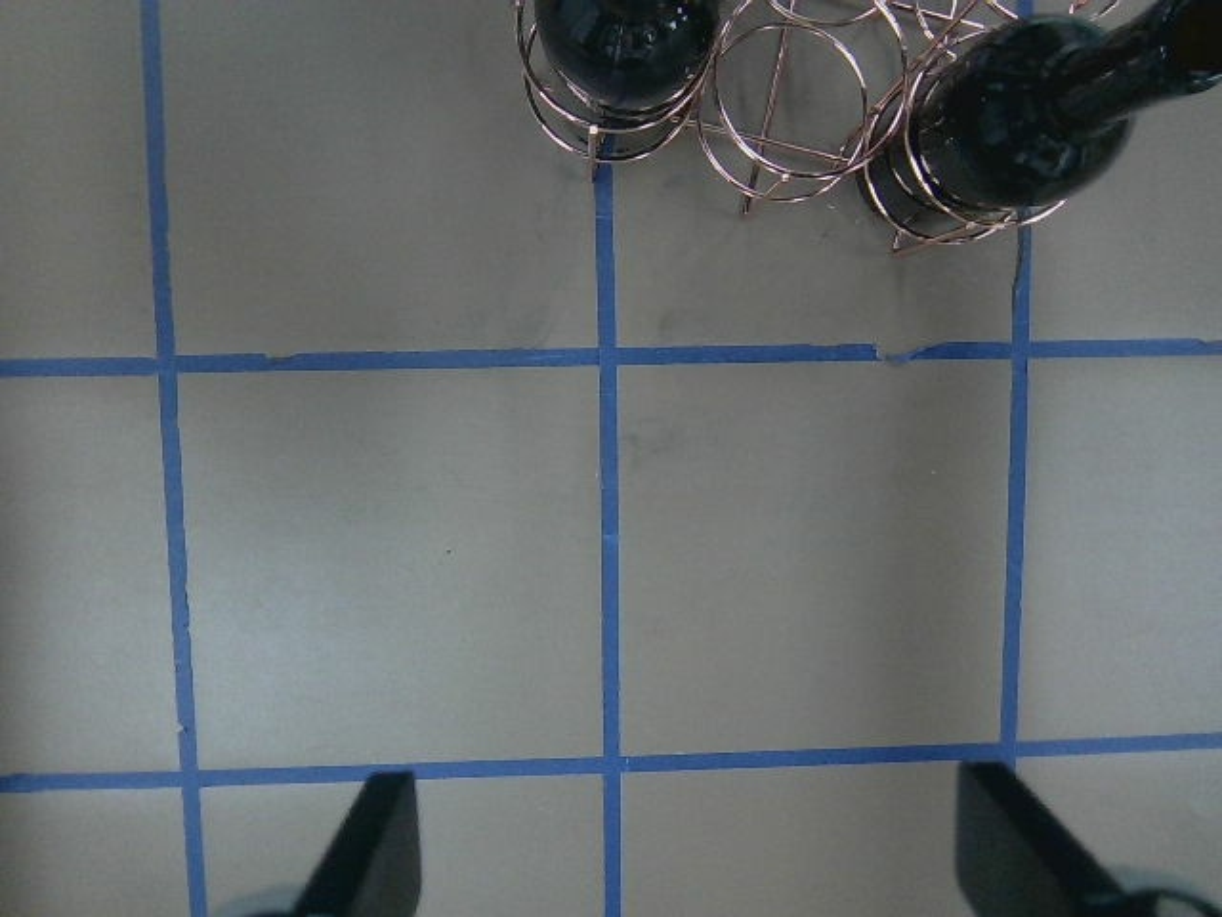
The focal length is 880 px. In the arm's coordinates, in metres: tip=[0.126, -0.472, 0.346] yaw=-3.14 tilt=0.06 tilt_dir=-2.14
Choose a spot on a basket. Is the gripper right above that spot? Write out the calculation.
Basket: at (783, 113)
Going straight down, the gripper lands at: (617, 537)
Gap right in the picture ≈ 0.094 m
Gap up in the picture ≈ 0.234 m
Picture right, in the arm's axes = (cos(yaw), sin(yaw)) = (cos(-3.14), sin(-3.14)) = (-1.000, -0.002)
Picture up, in the arm's axes = (-sin(yaw), cos(yaw)) = (0.002, -1.000)
Move = gap right · picture right + gap up · picture up = 0.094 · (-1.000, -0.002) + 0.234 · (0.002, -1.000) = (-0.094, -0.234) m
New position = tip + move = (0.126, -0.472) + (-0.094, -0.234) = (0.032, -0.706) m
Length of the move = √((-0.094)² + (-0.234)²) = 0.252 m
Lined up (within 0.02 m)? 0.252 ≥ 0.02, so no
